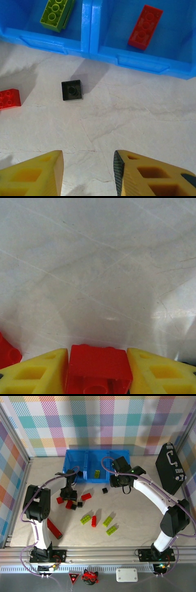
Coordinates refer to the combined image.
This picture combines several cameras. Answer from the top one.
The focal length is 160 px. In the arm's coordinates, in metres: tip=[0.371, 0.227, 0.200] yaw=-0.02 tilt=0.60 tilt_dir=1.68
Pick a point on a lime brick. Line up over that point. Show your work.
Lime brick: pixel (57, 12)
Spot straight below the gripper: (98, 133)
Error right in the picture ~ -0.063 m
Error up in the picture ~ 0.198 m
Picture right, in the arm's axes = (cos(yaw), sin(yaw)) = (cos(-0.02), sin(-0.02)) = (1.000, -0.020)
Picture up, in the arm's axes = (-sin(yaw), cos(yaw)) = (0.020, 1.000)
Move = error right * picture right + error up * picture up = -0.063 * (1.000, -0.020) + 0.198 * (0.020, 1.000) = (-0.059, 0.199) m
New position = tip + move = (0.371, 0.227) + (-0.059, 0.199) = (0.312, 0.426) m
Length of the move = sqrt((-0.059)**2 + 0.199**2) = 0.208 m
Lined up to begin with (within 0.02 m)? 0.208 >= 0.02, so no
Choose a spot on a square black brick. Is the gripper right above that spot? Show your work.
Square black brick: pixel (72, 90)
Spot straight below the gripper: (98, 133)
Error right in the picture ~ -0.041 m
Error up in the picture ~ 0.071 m
Picture right, in the arm's axes = (cos(yaw), sin(yaw)) = (cos(-0.02), sin(-0.02)) = (1.000, -0.020)
Picture up, in the arm's axes = (-sin(yaw), cos(yaw)) = (0.020, 1.000)
Move = error right * picture right + error up * picture up = -0.041 * (1.000, -0.020) + 0.071 * (0.020, 1.000) = (-0.040, 0.072) m
New position = tip + move = (0.371, 0.227) + (-0.040, 0.072) = (0.331, 0.299) m
Length of the move = sqrt((-0.040)**2 + 0.072**2) = 0.082 m
Lined up (within 0.02 m)? 0.082 >= 0.02, so no
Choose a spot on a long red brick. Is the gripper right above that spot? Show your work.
Long red brick: pixel (145, 26)
Spot straight below the gripper: (98, 133)
Error right in the picture ~ 0.081 m
Error up in the picture ~ 0.172 m
Picture right, in the arm's axes = (cos(yaw), sin(yaw)) = (cos(-0.02), sin(-0.02)) = (1.000, -0.020)
Picture up, in the arm's axes = (-sin(yaw), cos(yaw)) = (0.020, 1.000)
Move = error right * picture right + error up * picture up = 0.081 * (1.000, -0.020) + 0.172 * (0.020, 1.000) = (0.084, 0.170) m
New position = tip + move = (0.371, 0.227) + (0.084, 0.170) = (0.455, 0.397) m
Length of the move = sqrt(0.084**2 + 0.170**2) = 0.190 m
Lined up (within 0.02 m)? 0.190 >= 0.02, so no
